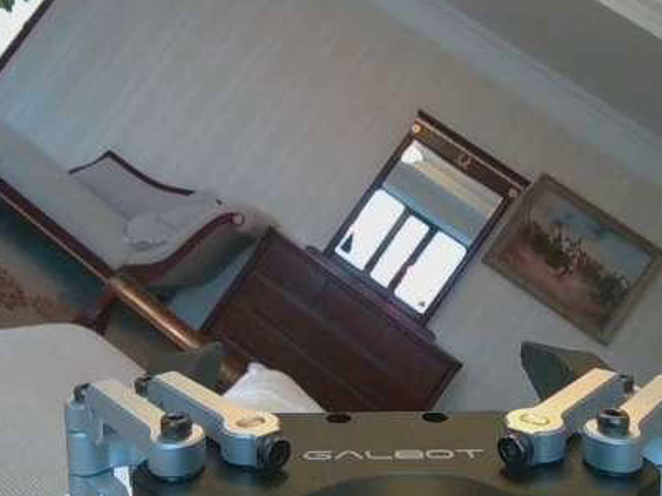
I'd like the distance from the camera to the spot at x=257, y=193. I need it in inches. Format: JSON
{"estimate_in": 149}
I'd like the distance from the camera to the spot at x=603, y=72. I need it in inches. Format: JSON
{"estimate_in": 127}
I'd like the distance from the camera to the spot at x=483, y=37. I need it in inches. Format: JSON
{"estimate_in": 143}
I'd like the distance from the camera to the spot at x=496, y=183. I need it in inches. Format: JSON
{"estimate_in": 143}
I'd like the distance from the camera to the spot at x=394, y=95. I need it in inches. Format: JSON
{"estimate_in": 147}
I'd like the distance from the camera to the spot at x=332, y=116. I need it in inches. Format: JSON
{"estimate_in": 149}
